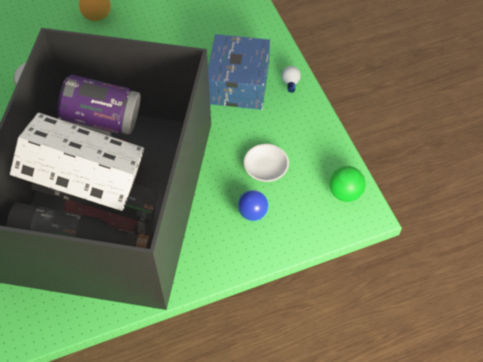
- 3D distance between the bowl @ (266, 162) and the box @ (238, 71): 0.19 meters
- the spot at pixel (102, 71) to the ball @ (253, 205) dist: 0.38 meters
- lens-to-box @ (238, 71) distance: 1.41 meters
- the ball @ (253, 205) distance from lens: 1.28 meters
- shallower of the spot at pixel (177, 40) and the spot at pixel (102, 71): the spot at pixel (102, 71)
